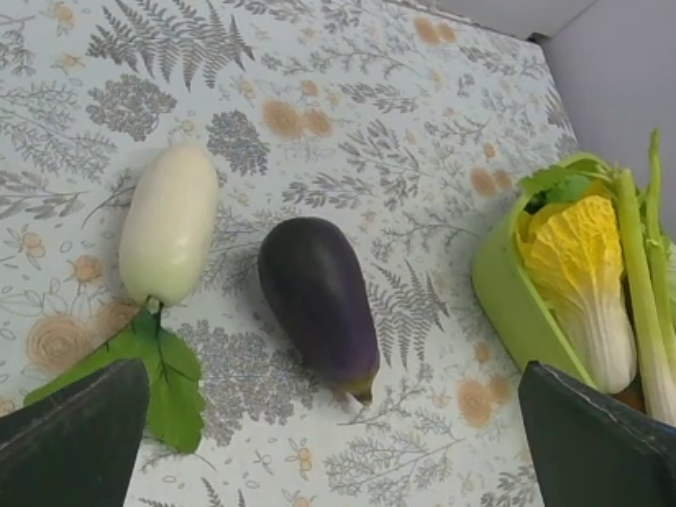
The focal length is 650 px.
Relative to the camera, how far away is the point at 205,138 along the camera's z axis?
531mm

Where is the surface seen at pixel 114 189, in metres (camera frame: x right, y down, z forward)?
(-0.160, -0.045, 0.464)

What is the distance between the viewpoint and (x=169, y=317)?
17.67 inches

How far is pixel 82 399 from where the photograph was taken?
0.11 meters

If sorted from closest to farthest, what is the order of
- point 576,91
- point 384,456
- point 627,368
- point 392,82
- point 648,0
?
1. point 384,456
2. point 627,368
3. point 392,82
4. point 648,0
5. point 576,91

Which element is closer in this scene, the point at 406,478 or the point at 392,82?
the point at 406,478

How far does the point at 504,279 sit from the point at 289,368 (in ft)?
0.76

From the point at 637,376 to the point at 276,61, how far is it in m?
0.46

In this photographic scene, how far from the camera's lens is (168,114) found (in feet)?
1.70

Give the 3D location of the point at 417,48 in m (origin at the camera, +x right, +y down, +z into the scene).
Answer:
(0.093, -0.237, 0.764)

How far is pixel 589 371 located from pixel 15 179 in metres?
0.50

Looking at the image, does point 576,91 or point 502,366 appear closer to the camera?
point 502,366

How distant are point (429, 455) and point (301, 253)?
0.705 ft

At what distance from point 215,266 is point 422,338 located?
0.677 feet

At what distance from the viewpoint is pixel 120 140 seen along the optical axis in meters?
0.48

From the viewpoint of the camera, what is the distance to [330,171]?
600 mm

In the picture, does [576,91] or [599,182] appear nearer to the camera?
[599,182]

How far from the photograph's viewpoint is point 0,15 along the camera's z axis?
0.47m

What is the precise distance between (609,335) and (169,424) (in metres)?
0.40

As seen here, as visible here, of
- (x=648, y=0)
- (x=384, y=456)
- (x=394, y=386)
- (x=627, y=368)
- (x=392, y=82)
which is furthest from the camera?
(x=648, y=0)

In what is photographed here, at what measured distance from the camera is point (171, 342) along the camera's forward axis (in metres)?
0.43

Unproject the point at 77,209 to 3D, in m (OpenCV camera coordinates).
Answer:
(-0.178, -0.030, 0.442)

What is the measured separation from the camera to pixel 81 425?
111mm
